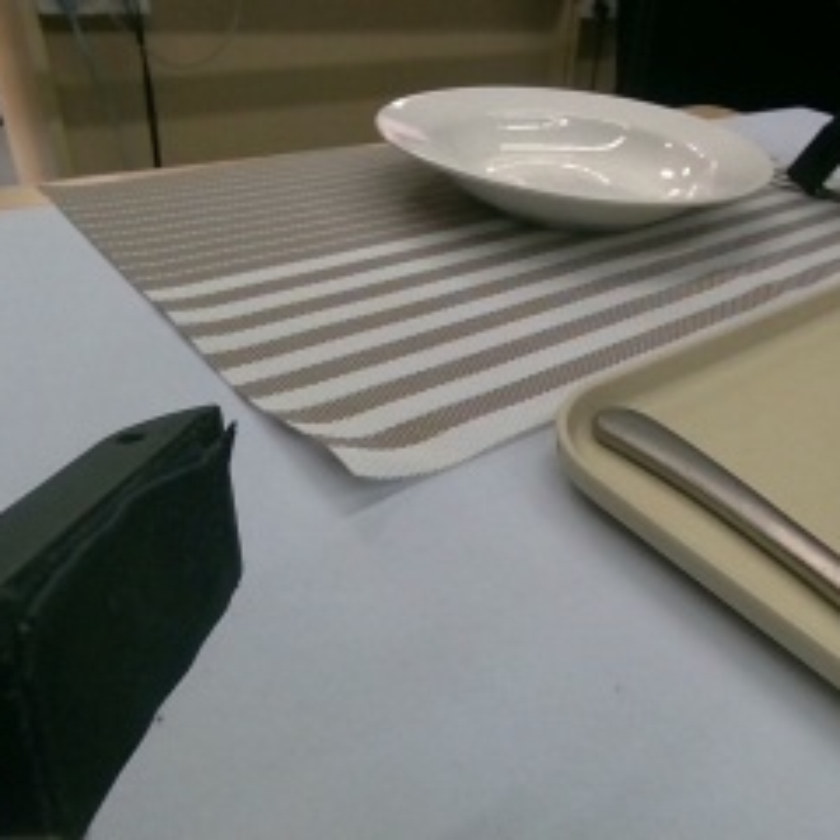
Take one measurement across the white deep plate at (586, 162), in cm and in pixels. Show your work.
Physical size ≈ 18.8 cm
Edge pixels: (388, 139), (767, 181)
Apparent size = sqrt((767 - 388)^2 + (181 - 139)^2) = 381 px
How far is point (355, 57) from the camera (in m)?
1.594
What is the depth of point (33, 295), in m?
0.279
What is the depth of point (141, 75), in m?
1.327
